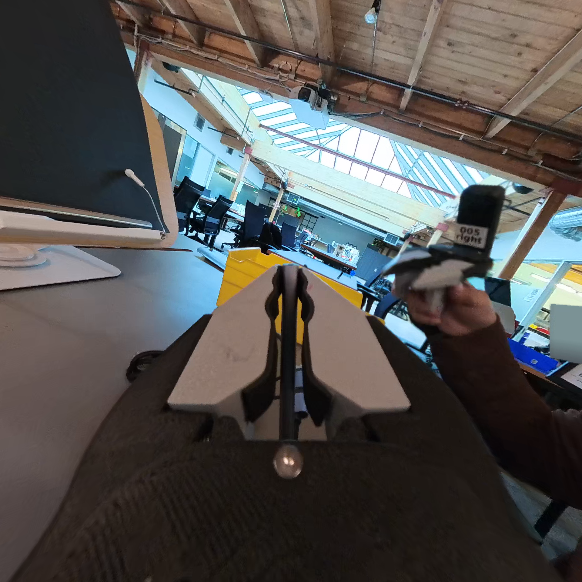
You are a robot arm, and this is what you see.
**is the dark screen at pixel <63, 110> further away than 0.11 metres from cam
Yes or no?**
yes

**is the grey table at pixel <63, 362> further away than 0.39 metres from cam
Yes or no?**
no

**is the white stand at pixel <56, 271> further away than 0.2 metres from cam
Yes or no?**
yes

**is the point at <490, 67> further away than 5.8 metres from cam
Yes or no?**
no

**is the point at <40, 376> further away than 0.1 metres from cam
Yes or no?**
yes

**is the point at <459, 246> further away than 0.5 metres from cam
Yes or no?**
no

